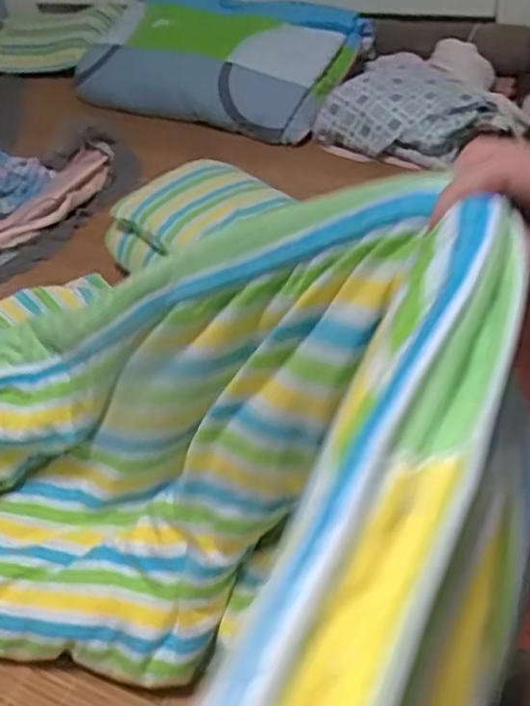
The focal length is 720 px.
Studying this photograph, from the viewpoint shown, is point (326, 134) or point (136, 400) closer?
point (136, 400)

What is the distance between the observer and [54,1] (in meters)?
1.877

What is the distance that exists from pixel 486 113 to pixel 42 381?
92.5 cm

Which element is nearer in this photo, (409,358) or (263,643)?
(263,643)

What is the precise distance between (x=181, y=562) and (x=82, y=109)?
1187 mm

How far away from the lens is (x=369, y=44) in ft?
4.758

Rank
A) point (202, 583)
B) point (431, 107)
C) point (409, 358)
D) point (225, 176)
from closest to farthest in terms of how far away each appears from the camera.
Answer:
point (409, 358) → point (202, 583) → point (225, 176) → point (431, 107)

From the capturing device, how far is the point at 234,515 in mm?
529

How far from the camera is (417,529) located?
0.230 metres

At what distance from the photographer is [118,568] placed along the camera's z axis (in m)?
0.664

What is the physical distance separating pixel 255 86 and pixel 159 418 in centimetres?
94.4

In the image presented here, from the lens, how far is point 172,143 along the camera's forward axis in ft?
4.739

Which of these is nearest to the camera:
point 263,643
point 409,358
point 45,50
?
point 263,643

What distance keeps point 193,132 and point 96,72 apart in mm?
315

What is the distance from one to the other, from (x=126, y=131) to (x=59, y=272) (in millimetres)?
435

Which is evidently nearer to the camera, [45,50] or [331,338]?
[331,338]

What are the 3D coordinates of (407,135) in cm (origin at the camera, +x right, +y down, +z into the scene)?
(24.8, -37.7, 124.8)

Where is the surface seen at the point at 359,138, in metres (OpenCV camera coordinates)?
(0.173, -0.392, 1.311)

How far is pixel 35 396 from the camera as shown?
0.697 m

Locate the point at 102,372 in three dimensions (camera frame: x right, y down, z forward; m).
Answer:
(-0.140, 0.017, 0.620)

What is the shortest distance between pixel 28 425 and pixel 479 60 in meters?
1.083

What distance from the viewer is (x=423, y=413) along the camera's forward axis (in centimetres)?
24.8

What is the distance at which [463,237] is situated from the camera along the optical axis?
0.971 ft
